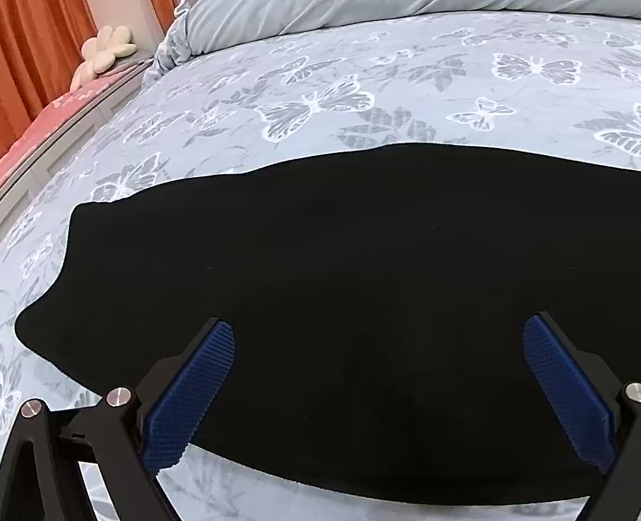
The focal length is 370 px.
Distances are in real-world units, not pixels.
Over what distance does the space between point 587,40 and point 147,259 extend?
2.302 feet

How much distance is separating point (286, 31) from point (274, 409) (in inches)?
36.43

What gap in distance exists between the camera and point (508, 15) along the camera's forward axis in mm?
575

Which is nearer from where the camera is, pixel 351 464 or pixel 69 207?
pixel 351 464

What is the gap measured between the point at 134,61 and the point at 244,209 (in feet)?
6.285

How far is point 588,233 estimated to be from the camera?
0.182 meters

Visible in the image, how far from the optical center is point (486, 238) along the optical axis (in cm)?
20.6

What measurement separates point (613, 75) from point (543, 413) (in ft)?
1.485

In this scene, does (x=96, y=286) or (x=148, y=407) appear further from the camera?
(x=96, y=286)

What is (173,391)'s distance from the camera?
8.6 cm

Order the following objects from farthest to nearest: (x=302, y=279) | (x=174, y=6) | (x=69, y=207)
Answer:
(x=174, y=6) → (x=69, y=207) → (x=302, y=279)

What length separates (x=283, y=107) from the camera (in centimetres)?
45.9

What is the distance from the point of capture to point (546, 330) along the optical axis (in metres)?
0.094

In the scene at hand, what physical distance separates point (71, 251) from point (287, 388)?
280 mm

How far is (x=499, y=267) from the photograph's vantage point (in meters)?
0.189

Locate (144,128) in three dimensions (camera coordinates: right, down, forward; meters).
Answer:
(-0.331, -0.226, 0.587)

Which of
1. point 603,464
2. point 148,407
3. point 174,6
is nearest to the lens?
point 603,464

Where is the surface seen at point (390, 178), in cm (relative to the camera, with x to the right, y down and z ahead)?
(5.0, -5.9, 25.7)

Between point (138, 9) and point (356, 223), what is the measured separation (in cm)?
215.1

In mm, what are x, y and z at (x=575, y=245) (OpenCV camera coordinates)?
(151, -5, 181)

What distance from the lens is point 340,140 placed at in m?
0.358

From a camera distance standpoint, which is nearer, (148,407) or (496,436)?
(148,407)

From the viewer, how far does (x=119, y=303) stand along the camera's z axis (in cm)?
25.8
